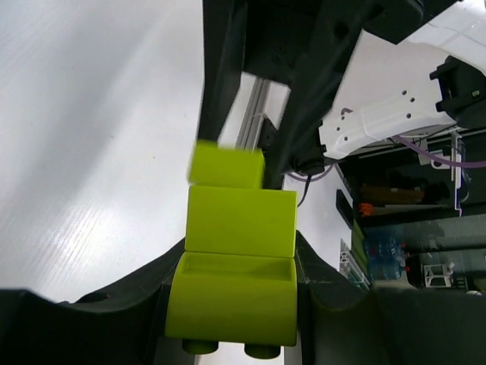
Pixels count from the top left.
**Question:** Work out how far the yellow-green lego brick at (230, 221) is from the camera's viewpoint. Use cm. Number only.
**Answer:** 9.7

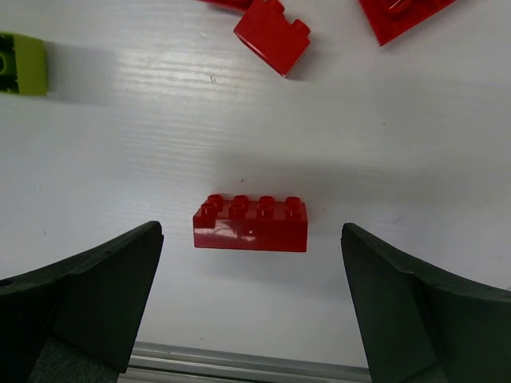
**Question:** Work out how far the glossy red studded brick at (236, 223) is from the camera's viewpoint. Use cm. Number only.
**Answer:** 17.2

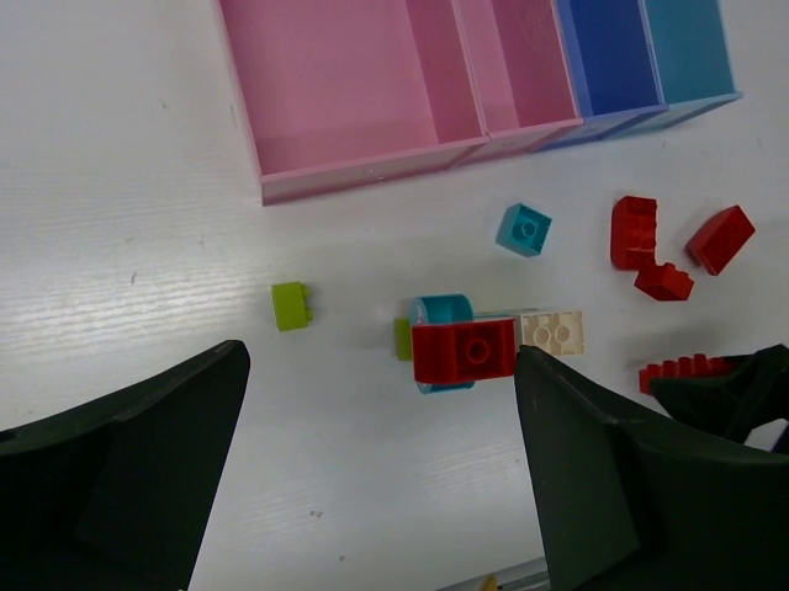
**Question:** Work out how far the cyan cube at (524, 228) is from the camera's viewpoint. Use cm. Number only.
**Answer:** 39.1

